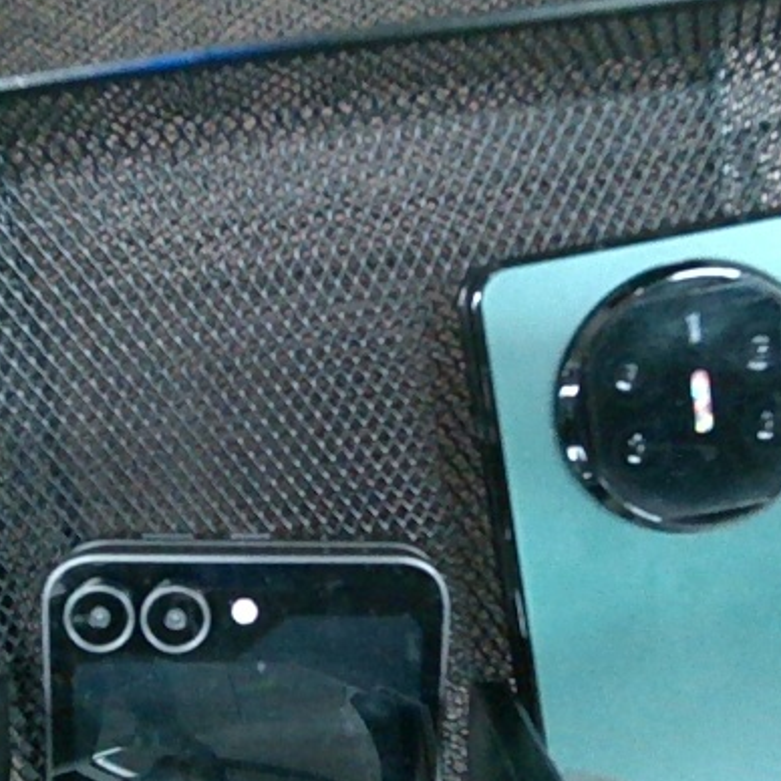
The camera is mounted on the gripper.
Can you tell me whether the black phone at 244,689 is more than 0.01 meters from the gripper's fingertips in a straight line?
yes

To reach the green phone at 683,387 in this image, which way should the black phone at 244,689 go vertically?
up

Which side of the frame should the green phone at 683,387 be slid toward to align with the gripper?
left

